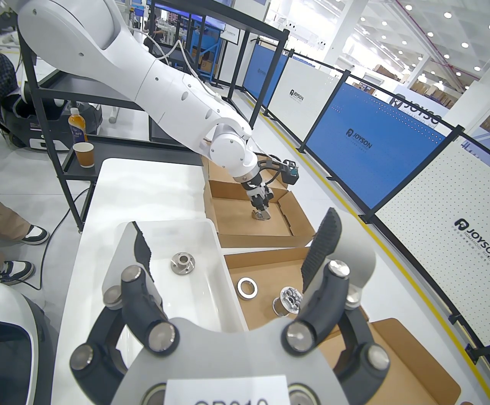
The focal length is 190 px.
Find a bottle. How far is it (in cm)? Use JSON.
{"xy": [75, 121], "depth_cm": 59.2}
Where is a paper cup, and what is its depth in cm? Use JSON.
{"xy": [84, 149], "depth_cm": 62.0}
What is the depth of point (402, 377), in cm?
29.2
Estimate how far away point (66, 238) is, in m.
0.89
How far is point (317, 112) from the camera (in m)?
1.56
